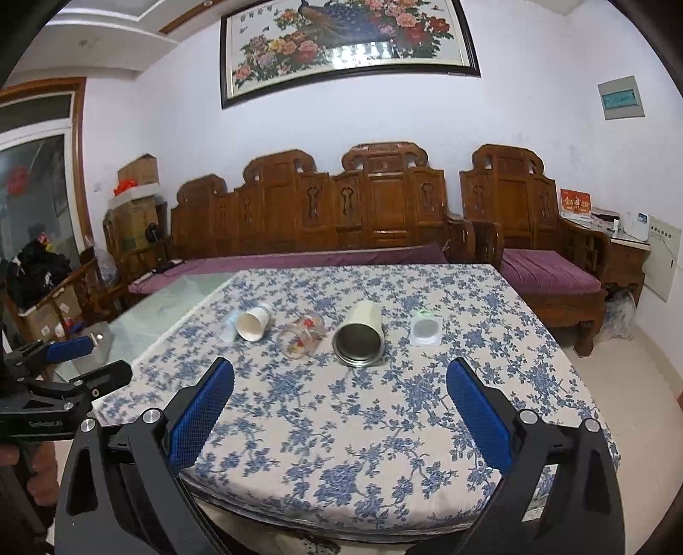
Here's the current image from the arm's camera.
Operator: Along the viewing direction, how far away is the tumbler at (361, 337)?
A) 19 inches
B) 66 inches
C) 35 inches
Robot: A
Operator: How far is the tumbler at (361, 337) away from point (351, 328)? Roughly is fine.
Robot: 1 inch
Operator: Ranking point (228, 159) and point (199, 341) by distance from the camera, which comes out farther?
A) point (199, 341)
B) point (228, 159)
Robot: B
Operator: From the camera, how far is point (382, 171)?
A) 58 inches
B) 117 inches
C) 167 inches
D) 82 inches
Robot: A
